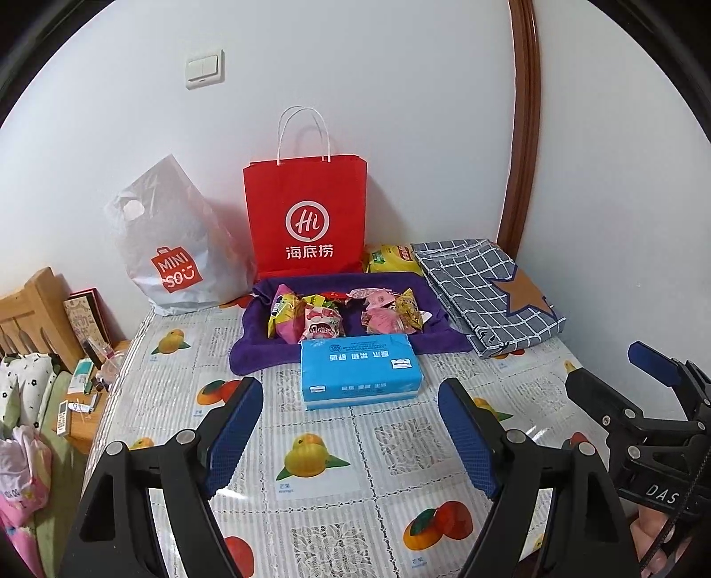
far object the point at x=431, y=376 vs the point at x=426, y=421: the point at x=431, y=376
camera range to the point at x=509, y=230: 27.2 inches
the point at x=234, y=490 range from camera: 9.7 inches
Euclidean the point at x=234, y=490–the point at x=509, y=230: 34.3 inches
